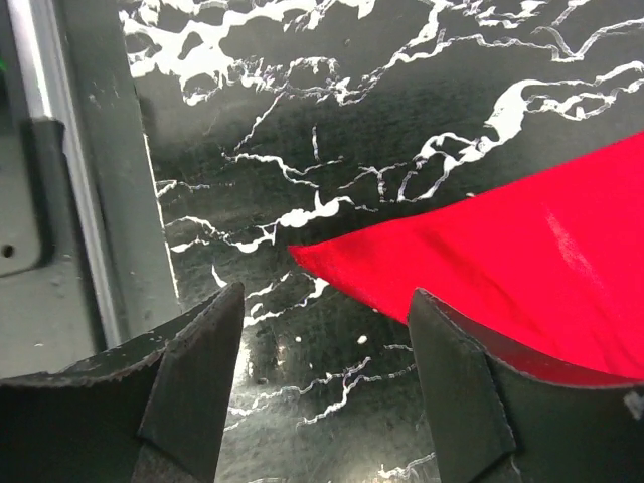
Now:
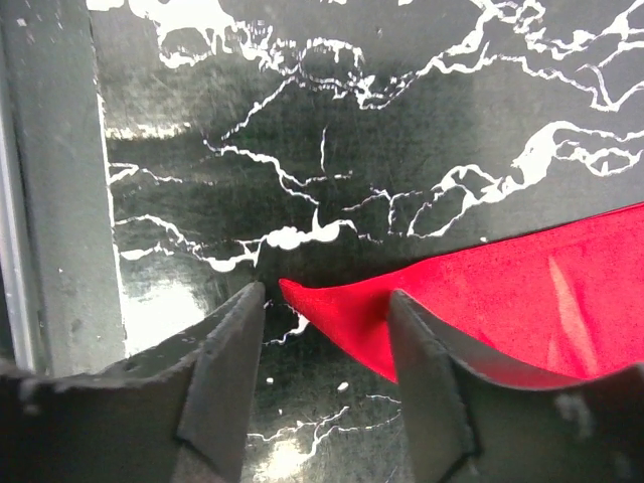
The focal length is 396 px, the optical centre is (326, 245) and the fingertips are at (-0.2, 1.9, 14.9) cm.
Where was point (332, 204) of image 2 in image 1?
[329, 185]
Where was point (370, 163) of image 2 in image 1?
[357, 147]
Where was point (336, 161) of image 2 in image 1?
[328, 150]
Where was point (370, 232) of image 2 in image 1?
[366, 204]
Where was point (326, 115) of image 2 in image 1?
[314, 115]
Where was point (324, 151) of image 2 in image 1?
[316, 144]
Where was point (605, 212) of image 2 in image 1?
[589, 152]
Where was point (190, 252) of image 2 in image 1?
[222, 240]
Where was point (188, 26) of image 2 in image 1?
[200, 73]
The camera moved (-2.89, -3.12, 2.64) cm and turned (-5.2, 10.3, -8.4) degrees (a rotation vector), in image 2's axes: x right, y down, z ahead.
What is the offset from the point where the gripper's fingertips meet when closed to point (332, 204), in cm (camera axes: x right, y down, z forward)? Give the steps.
Same point in image 1: (329, 185)
Lens distortion: small
Without the rotation = (329, 185) rotated by (5.2, -10.3, 8.4) degrees = (269, 142)
Shift in x = 269 - 332 = -63 px
Pixels from centre = 269 - 326 = -57 px
Depth = (focal length × move right - pixels from centre × move ahead) / shift = (396 × (-2.89) - (-57) × 2.64) / (-63) = (-1144.44 - (-150.48)) / (-63) = -993.96 / (-63) = 15.8 cm
Right of the camera = (x - centre x) × depth / focal length = (332 - 326) × 15.8 / 396 = 0.2 cm
Down from the camera = (y - centre y) × depth / focal length = (204 - 245) × 15.8 / 396 = -1.6 cm
From the fingertips = (right, down, depth) - fingertips = (0.2, -1.6, 15.8) - (-0.2, 1.9, 14.9) = (0.4, -3.5, 0.9) cm
If I closed now, would that point be between the fingertips? no
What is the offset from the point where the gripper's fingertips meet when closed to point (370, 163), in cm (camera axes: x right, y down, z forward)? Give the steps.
Same point in image 1: (357, 147)
Lens distortion: small
Without the rotation = (357, 147) rotated by (5.2, -10.3, 8.4) degrees = (303, 109)
Shift in x = 303 - 370 = -67 px
Pixels from centre = 303 - 326 = -23 px
Depth = (focal length × move right - pixels from centre × move ahead) / shift = (396 × (-2.89) - (-23) × 2.64) / (-67) = (-1144.44 - (-60.72)) / (-67) = -1083.72 / (-67) = 16.2 cm
Right of the camera = (x - centre x) × depth / focal length = (370 - 326) × 16.2 / 396 = 1.8 cm
Down from the camera = (y - centre y) × depth / focal length = (163 - 245) × 16.2 / 396 = -3.4 cm
From the fingertips = (right, down, depth) - fingertips = (1.8, -3.4, 16.2) - (-0.2, 1.9, 14.9) = (2.0, -5.3, 1.3) cm
If I closed now, would that point be between the fingertips? no
